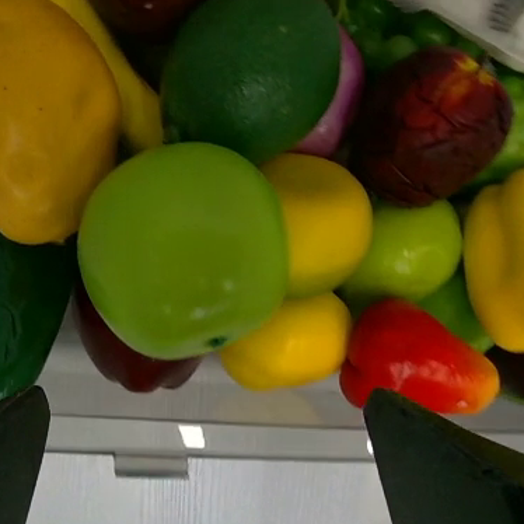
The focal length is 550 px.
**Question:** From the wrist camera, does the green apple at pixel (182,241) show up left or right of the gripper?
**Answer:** Left.

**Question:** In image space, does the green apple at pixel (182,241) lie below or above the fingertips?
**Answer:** Above.

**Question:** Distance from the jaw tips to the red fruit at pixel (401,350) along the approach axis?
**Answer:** 8.9 centimetres.

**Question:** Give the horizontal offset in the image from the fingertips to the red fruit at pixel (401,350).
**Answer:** Right by 9.3 centimetres.

